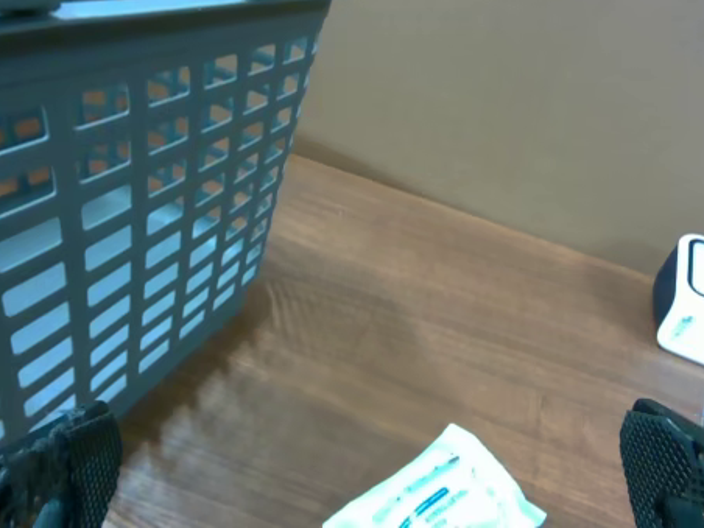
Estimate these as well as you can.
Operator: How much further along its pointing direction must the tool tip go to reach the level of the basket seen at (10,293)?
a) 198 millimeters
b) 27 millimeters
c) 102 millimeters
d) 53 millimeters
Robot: c
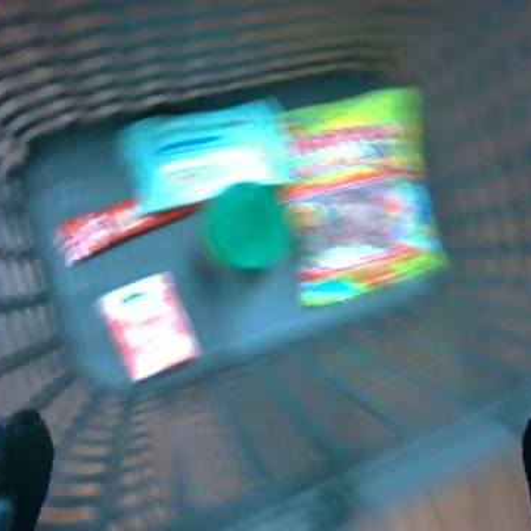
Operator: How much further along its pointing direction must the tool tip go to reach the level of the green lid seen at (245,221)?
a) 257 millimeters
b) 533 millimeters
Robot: a
